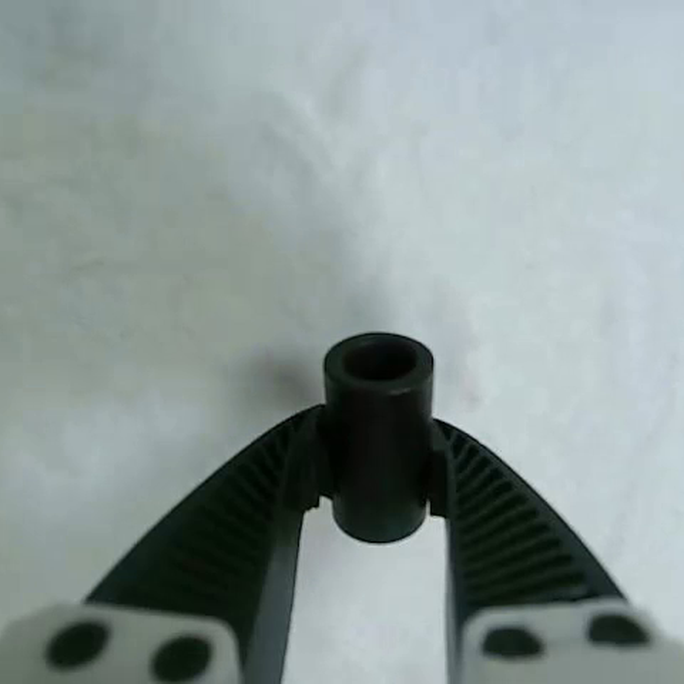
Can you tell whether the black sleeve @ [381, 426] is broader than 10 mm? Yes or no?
Yes
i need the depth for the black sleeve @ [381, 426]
Approximately 4.5 in
